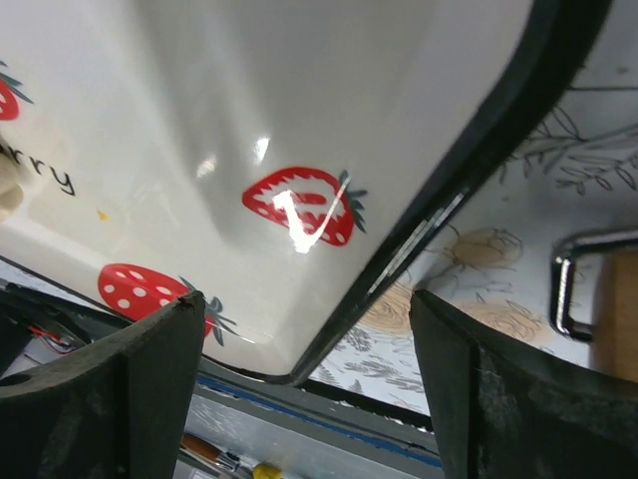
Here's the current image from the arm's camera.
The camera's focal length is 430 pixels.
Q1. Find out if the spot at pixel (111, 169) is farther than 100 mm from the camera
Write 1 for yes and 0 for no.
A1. 1

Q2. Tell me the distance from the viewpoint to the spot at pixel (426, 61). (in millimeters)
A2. 82 mm

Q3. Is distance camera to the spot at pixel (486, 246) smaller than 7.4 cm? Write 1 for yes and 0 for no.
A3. 0

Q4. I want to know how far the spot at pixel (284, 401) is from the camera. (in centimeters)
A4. 33.2 cm

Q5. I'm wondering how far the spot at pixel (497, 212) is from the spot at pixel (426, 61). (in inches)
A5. 1.7 in

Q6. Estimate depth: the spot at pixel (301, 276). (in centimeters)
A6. 16.3 cm

